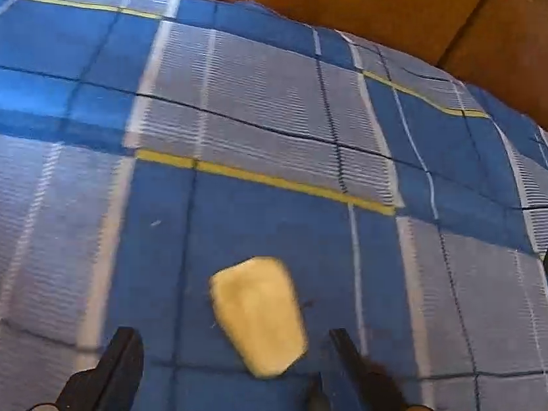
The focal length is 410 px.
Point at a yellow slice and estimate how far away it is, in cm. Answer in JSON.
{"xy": [254, 294], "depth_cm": 16.1}
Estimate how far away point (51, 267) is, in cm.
16.8
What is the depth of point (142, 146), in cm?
21.8
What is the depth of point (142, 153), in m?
0.216
